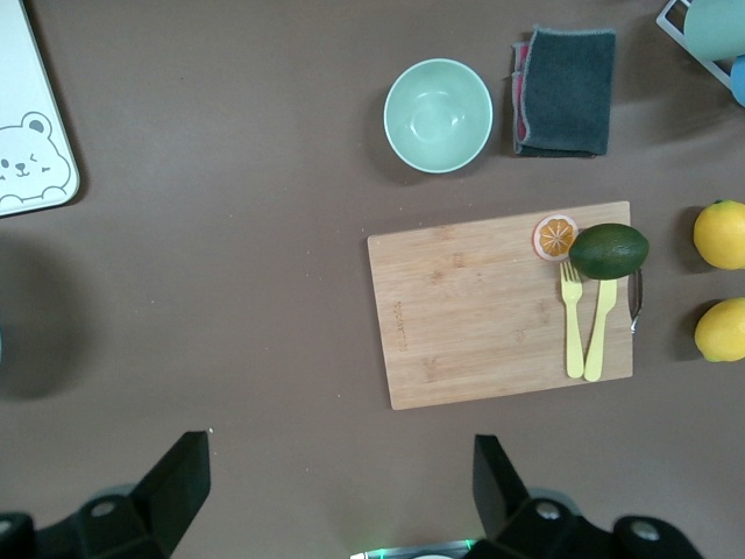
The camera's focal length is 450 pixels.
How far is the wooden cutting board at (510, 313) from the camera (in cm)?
61.1
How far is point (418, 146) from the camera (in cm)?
54.2
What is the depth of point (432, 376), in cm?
60.6
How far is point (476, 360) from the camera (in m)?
0.60
